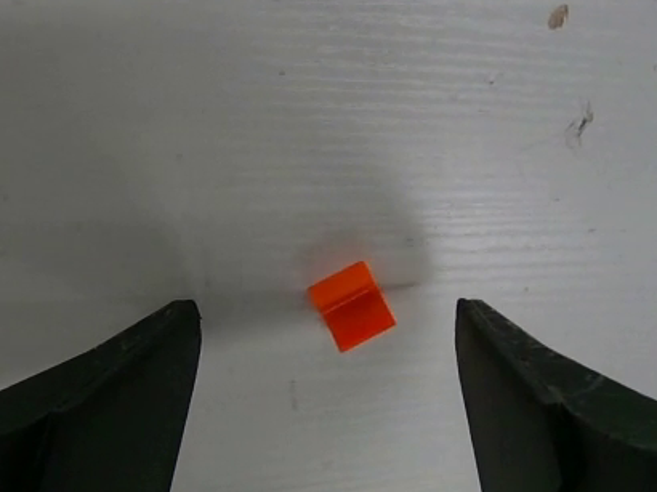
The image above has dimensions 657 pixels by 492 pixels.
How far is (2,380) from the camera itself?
0.150m

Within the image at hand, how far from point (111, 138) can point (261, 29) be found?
0.128ft

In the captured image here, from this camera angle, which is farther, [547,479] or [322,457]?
[322,457]

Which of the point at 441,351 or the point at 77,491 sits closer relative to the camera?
the point at 77,491

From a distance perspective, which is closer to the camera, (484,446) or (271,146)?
(484,446)

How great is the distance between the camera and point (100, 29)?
0.407 ft

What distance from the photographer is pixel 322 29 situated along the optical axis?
13.2 cm

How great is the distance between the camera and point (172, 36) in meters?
0.127

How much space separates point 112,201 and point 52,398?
0.059 m

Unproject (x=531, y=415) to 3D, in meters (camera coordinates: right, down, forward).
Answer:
(0.029, 0.024, 0.087)

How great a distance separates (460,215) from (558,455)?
0.086 metres

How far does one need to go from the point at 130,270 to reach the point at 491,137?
0.090 metres

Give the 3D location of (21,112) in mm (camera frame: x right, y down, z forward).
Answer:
(-62, -27, 127)

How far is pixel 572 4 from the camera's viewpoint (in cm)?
13.9

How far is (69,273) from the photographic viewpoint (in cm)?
14.3

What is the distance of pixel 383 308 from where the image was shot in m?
0.156

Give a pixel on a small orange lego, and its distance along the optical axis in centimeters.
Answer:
(351, 305), 15.6 centimeters

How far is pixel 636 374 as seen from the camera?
0.188 meters
